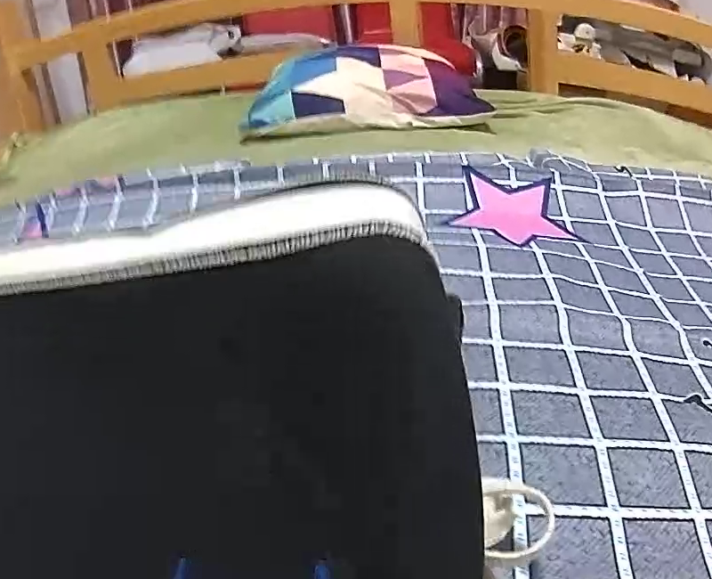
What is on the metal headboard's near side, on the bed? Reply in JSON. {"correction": "The headboard looks wooden, not metal", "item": "a multicoloured patterned pillow"}
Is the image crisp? No, it looks somewhat soft and grainy, with fine detail smeared.
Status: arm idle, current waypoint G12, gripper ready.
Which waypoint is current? Waypoint G12
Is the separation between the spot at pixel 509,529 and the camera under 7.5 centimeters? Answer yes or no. No
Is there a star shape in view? Yes, there is a star with a dark outline on the grid-patterned fabric.
